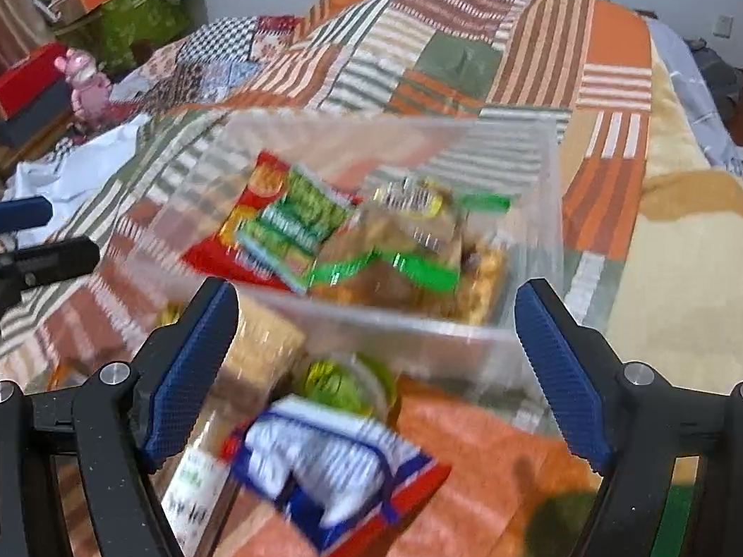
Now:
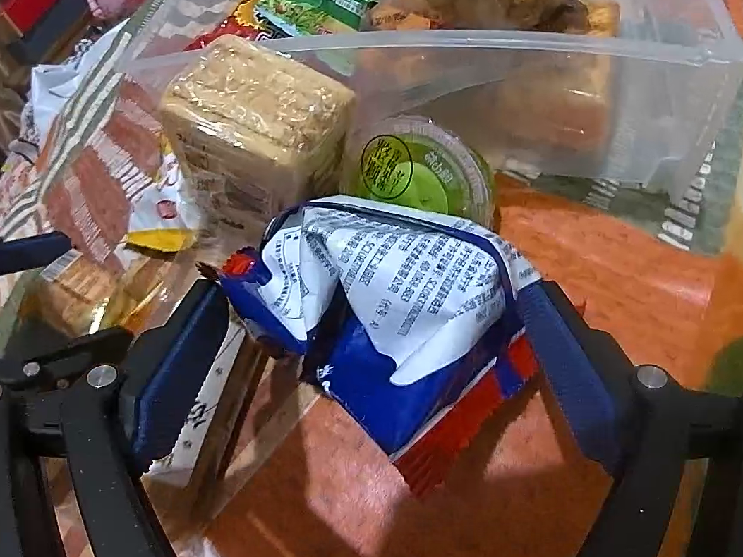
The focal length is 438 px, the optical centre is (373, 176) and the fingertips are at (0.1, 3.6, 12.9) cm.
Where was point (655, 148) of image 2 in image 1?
[510, 370]
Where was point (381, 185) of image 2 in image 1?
[319, 390]
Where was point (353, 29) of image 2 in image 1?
[307, 279]
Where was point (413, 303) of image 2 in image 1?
[331, 483]
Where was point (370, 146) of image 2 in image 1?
[314, 364]
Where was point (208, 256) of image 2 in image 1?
[207, 427]
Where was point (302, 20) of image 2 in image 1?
[271, 248]
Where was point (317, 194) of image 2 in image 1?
[280, 395]
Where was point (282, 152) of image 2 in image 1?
[260, 379]
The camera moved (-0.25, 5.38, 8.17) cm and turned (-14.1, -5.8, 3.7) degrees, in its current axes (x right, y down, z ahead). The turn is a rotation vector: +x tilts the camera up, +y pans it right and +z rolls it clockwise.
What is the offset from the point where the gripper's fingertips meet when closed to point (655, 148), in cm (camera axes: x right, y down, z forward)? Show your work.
In image 1: (510, 370)
Lens distortion: too large to triangulate
Depth ~ 12.7 cm
Right of the camera ~ 9.6 cm
Down from the camera ~ -1.0 cm
Offset = (right, down, depth) - fingertips = (9.6, -1.0, 12.7) - (0.1, 3.6, 12.9) = (9.5, -4.6, -0.2) cm
Would the fingertips close on that exact spot? no
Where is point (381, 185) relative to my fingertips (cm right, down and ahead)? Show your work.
In image 1: (319, 390)
Lens distortion: too large to triangulate
Depth ~ 14.1 cm
Right of the camera = (x - centre x) * depth / focal length = (381 - 373) * 14.1 / 438 = 0.3 cm
Down from the camera = (y - centre y) * depth / focal length = (185 - 176) * 14.1 / 438 = 0.3 cm
Offset = (right, down, depth) - fingertips = (0.3, 0.3, 14.1) - (0.1, 3.6, 12.9) = (0.2, -3.3, 1.2) cm
Would the fingertips close on that exact spot? no
